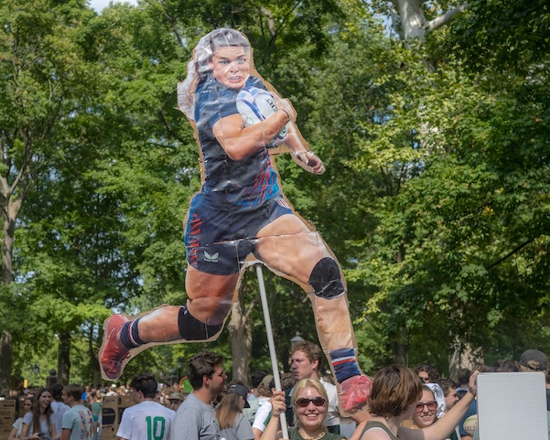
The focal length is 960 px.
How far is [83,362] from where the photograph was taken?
2292 inches

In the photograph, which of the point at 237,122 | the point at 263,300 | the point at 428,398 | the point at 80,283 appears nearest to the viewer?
the point at 428,398

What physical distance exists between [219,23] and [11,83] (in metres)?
8.34

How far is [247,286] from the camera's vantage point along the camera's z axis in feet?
112

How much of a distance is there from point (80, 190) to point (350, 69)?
1147 cm

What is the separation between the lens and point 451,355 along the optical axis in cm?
2724

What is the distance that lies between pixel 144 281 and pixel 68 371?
9.95 meters

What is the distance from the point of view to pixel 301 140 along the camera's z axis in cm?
1176

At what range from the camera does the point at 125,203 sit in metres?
31.2

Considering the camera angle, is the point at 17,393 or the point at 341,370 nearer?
the point at 341,370

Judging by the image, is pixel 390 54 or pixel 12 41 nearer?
pixel 390 54

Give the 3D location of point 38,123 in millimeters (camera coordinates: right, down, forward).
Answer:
(-7897, -3215, 32461)

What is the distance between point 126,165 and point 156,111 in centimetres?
227

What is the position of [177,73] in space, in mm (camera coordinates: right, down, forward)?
(-2862, -4324, 28521)

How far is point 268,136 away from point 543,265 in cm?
960

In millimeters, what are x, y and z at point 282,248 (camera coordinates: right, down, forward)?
(87, 337, 11415)

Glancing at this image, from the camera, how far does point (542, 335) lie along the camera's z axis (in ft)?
188

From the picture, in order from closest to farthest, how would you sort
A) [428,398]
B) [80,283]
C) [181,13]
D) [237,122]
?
[428,398], [237,122], [181,13], [80,283]

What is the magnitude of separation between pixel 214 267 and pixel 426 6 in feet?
65.5

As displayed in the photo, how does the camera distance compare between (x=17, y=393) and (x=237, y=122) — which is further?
(x=17, y=393)

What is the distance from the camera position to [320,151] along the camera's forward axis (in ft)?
92.2

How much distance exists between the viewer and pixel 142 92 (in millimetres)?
29855

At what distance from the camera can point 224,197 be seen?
38.1ft
